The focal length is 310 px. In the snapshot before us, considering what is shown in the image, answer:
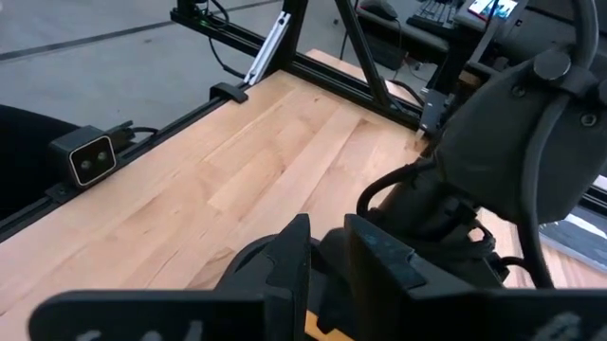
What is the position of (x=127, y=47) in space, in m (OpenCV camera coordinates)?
(-1.213, -0.872, 2.135)

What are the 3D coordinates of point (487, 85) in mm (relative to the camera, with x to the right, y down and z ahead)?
(82, -39, 136)

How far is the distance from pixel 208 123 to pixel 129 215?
0.18 m

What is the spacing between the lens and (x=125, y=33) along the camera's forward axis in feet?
7.46

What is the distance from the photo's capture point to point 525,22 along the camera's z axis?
193 millimetres

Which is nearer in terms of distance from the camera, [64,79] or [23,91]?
[23,91]

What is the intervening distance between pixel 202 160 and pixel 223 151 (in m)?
0.03

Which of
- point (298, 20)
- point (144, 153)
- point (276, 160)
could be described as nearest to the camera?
point (144, 153)

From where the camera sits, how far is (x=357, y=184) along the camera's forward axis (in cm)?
43.0

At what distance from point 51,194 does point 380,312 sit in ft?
1.11

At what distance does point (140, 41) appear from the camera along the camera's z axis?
225.0 cm

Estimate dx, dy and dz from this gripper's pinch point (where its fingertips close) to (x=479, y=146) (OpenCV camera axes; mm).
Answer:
(68, -30, 27)

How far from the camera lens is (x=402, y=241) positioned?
0.714ft

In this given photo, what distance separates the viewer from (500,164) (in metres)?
0.13

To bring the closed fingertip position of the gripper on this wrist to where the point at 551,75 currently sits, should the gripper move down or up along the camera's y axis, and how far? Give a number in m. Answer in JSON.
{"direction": "up", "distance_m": 0.058}

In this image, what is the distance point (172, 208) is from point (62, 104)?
5.550 feet

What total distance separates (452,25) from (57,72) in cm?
202.7

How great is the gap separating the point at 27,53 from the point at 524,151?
247.3cm

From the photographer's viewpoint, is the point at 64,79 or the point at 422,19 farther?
the point at 64,79

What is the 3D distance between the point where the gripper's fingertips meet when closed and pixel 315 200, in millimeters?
277

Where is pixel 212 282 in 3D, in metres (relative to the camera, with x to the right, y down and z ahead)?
(-0.080, 0.100, 0.278)

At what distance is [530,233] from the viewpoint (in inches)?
4.99

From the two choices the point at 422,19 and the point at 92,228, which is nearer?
the point at 92,228

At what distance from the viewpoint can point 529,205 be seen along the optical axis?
12.7 centimetres

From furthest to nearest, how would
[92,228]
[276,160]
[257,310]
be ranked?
1. [276,160]
2. [92,228]
3. [257,310]

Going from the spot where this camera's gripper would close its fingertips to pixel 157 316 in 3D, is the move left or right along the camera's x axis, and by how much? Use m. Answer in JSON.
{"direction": "left", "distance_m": 0.027}

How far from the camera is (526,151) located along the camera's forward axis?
0.13 metres
